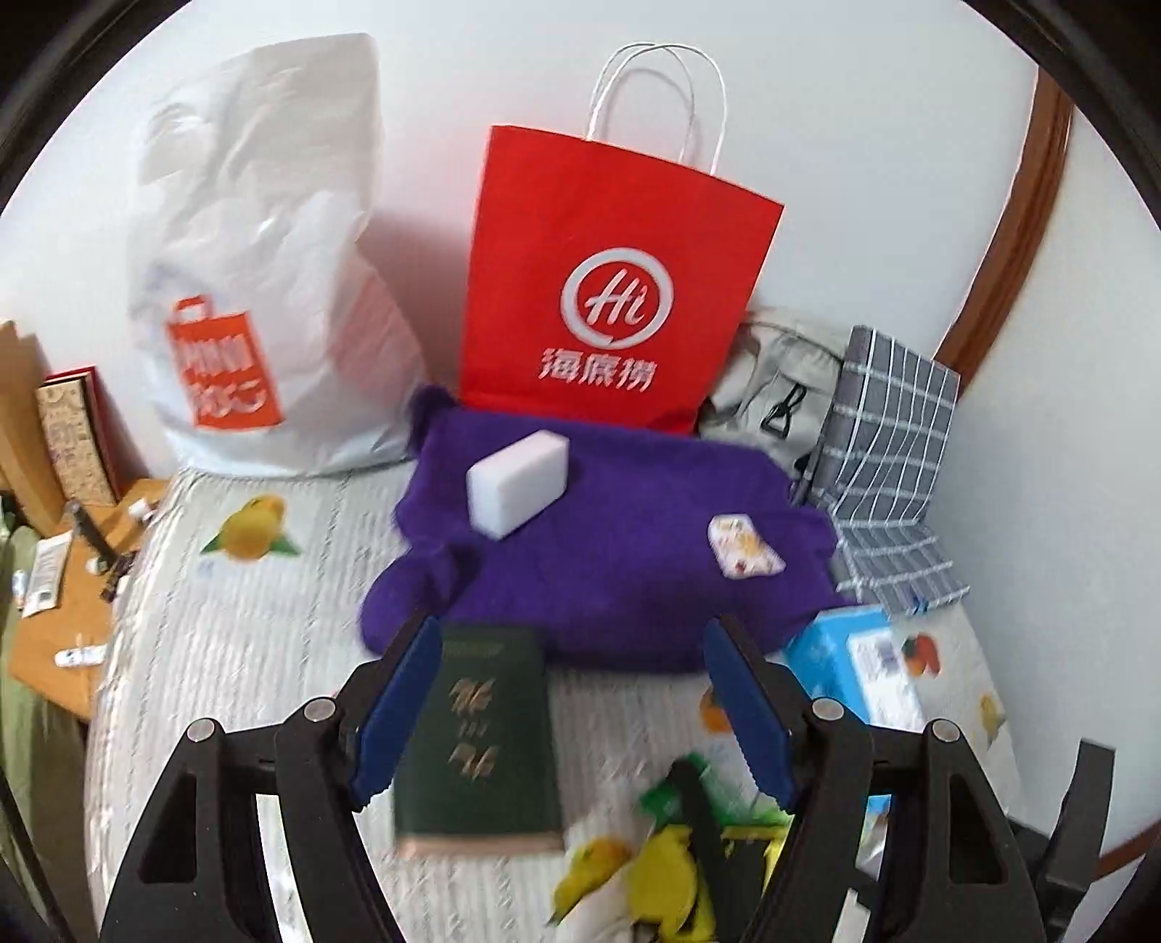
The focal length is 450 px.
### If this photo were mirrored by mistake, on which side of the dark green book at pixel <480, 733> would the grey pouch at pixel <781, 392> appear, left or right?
Left

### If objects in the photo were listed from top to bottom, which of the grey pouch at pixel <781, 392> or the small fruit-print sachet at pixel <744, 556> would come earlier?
The grey pouch

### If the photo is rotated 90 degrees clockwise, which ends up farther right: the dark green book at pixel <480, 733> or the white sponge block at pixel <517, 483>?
The white sponge block

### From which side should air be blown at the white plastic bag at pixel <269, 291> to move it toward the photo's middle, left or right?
Left

